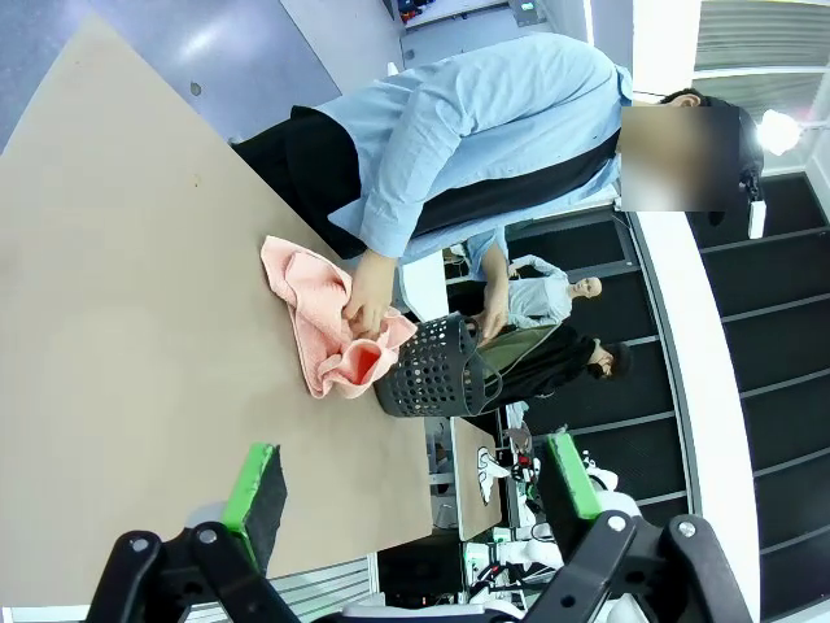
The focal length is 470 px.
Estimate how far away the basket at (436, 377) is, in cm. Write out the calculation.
Real size: about 20.5 cm
Edge pixels: (438, 319), (438, 415)
Apparent size = 415 - 319 = 96 px
Depth = focal length * real size / apparent size = 470 * 20.5 / 96 = 100.4 cm
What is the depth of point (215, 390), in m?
0.53
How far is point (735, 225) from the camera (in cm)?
446.9
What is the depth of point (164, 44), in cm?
155.4
